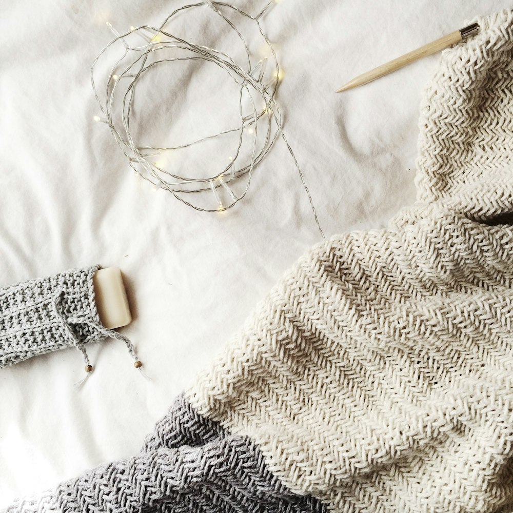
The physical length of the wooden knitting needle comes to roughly 5 inches.
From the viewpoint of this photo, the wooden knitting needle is 24 inches away.
